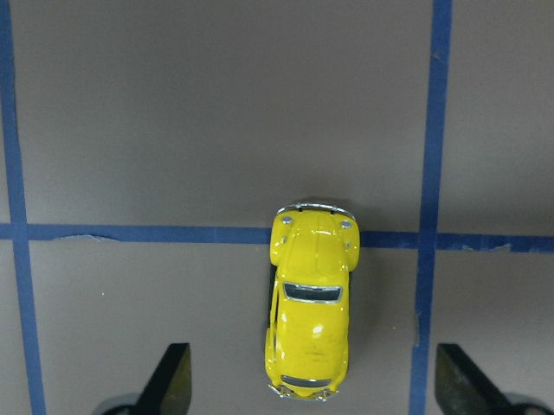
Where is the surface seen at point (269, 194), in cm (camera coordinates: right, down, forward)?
(-0.6, -0.7, 22.0)

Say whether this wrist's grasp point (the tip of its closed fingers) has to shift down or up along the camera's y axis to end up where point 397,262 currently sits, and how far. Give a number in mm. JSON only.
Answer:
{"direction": "up", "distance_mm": 28}

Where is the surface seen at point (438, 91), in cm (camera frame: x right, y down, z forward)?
(8.1, -6.0, 20.7)

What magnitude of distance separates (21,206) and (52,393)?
118 millimetres

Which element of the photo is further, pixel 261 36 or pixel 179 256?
pixel 179 256

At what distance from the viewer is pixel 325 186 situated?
21.8 cm

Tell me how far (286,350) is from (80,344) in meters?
0.130

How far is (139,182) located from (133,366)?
11.2 cm

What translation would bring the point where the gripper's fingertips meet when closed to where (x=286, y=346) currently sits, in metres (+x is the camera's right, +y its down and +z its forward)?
(-0.009, 0.011, 0.038)

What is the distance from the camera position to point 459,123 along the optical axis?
0.209 meters

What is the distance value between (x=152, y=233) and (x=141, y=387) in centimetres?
9.8

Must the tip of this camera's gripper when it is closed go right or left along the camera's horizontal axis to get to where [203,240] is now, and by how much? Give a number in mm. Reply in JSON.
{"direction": "left", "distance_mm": 55}

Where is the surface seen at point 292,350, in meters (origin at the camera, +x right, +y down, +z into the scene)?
(0.006, 0.071, 0.198)

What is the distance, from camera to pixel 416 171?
0.702ft

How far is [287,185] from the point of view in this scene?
0.219 meters

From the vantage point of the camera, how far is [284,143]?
8.47 inches

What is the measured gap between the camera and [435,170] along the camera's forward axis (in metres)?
0.213

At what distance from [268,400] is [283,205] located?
0.392ft

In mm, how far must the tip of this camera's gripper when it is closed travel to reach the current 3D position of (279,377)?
55

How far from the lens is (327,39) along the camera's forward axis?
206mm

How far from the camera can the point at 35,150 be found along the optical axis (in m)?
0.223

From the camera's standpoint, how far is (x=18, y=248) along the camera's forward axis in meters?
0.232

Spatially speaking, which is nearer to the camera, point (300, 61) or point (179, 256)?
point (300, 61)

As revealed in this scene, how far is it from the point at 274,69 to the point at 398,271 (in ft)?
0.423
